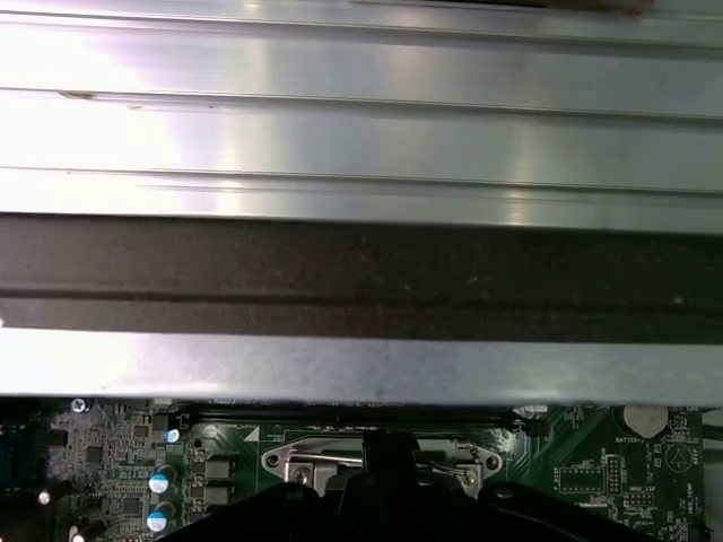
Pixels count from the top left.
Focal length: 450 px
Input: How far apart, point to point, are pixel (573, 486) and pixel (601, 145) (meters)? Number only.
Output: 0.166
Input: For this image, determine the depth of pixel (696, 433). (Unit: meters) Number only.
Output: 0.198
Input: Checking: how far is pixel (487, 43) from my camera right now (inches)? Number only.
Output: 9.1
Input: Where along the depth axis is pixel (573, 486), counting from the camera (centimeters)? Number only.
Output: 19.3
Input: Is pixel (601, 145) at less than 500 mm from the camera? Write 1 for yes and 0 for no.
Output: 1
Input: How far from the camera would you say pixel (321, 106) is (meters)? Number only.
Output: 0.226
